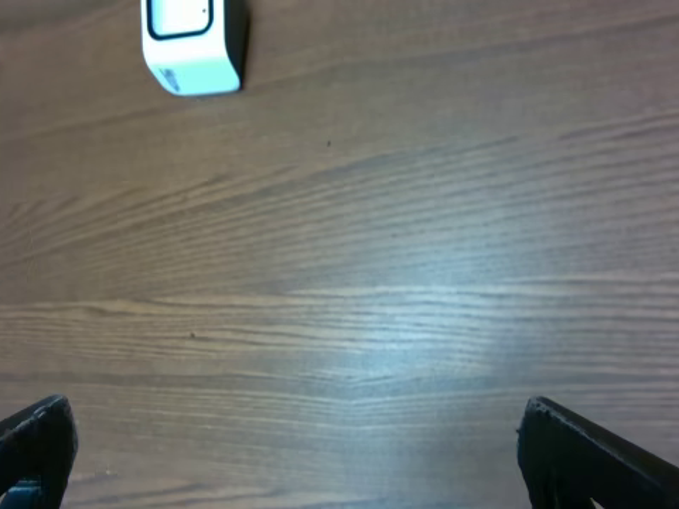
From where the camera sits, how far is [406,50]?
43.4 centimetres

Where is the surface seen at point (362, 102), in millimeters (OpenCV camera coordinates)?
(21, -142, 433)

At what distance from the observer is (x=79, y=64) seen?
0.528 m

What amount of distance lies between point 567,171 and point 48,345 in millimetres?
515

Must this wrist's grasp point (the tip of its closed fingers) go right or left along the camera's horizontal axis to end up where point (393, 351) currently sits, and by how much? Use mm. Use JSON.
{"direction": "right", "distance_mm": 53}

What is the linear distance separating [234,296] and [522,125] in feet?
0.951

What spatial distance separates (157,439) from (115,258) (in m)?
0.186

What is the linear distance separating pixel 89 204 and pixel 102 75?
0.530 ft

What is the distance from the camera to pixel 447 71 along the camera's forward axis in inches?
16.57

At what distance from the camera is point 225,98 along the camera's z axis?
467 mm

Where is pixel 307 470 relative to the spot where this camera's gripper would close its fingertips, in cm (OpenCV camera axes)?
(-1.7, 14.1, 27.8)

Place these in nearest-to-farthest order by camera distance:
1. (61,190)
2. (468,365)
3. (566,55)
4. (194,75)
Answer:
(468,365) → (566,55) → (194,75) → (61,190)

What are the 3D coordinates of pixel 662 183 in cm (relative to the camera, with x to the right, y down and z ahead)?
(24.0, -5.3, 36.4)

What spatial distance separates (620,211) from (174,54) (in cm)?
40.4

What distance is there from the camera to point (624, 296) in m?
0.353

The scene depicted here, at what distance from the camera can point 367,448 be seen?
14.44 inches

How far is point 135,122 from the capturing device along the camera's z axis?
48.9 cm

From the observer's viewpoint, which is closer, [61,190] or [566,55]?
[566,55]

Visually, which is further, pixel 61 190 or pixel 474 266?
pixel 61 190

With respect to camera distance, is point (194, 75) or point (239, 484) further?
point (194, 75)

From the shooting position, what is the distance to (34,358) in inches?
17.79

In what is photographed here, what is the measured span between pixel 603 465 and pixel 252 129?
16.90 inches

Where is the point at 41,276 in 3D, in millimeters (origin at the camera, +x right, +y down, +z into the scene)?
(-327, 24, 472)

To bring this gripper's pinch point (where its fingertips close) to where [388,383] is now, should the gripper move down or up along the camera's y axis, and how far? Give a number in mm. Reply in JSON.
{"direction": "down", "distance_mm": 69}

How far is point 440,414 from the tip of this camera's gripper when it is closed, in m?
0.294

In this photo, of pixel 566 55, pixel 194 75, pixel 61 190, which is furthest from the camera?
pixel 61 190

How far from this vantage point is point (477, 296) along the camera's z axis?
37.4 centimetres
